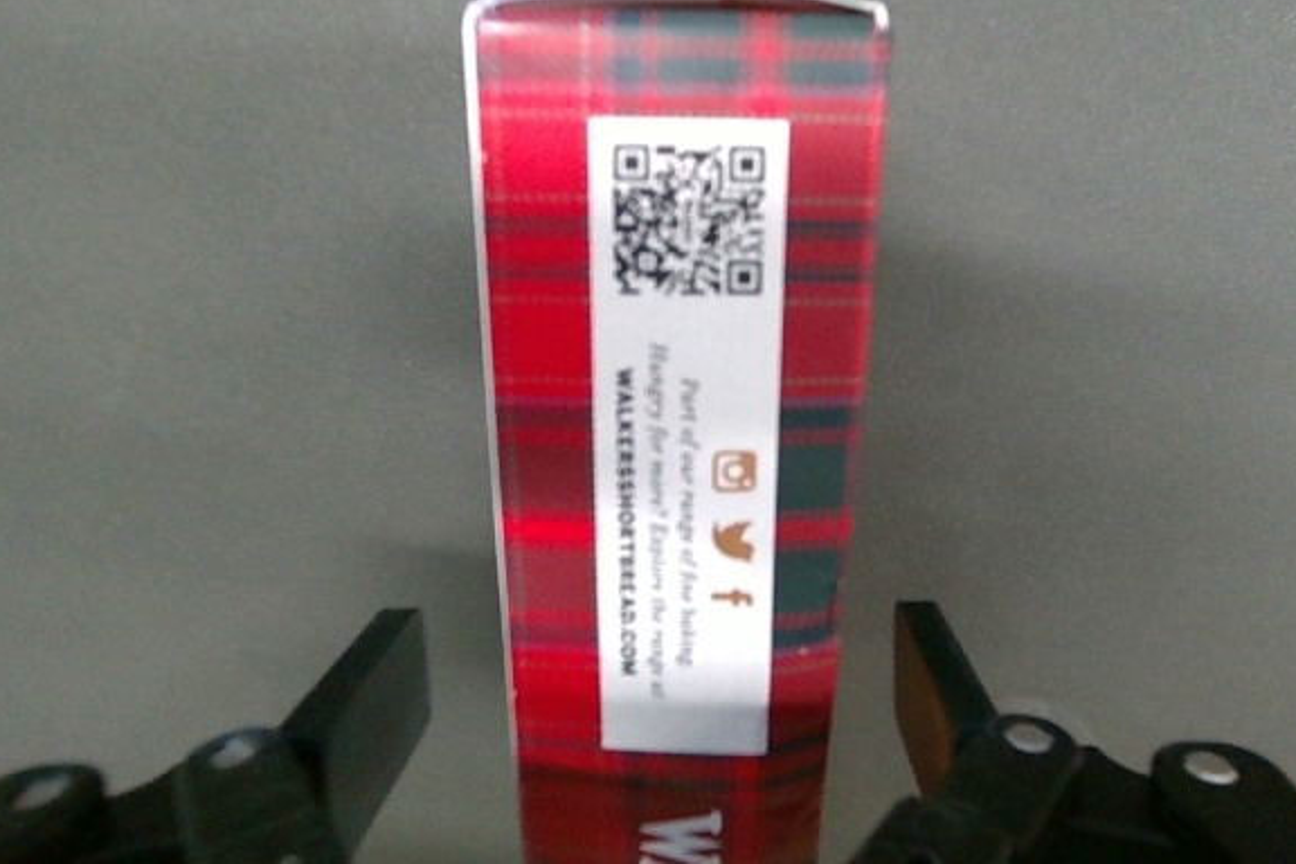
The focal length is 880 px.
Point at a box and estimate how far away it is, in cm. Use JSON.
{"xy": [669, 345], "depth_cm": 9.7}
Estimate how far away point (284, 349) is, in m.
0.188
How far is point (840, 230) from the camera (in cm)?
9.5
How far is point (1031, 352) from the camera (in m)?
0.194
